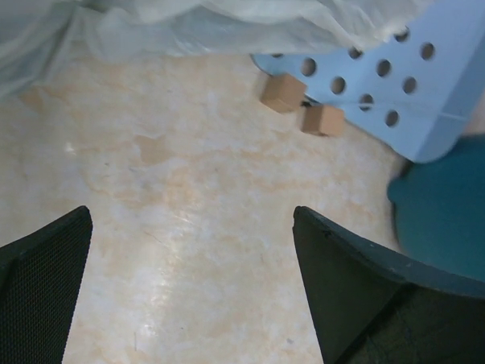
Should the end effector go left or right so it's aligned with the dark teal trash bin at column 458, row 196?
right

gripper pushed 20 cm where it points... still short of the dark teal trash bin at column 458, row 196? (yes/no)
no

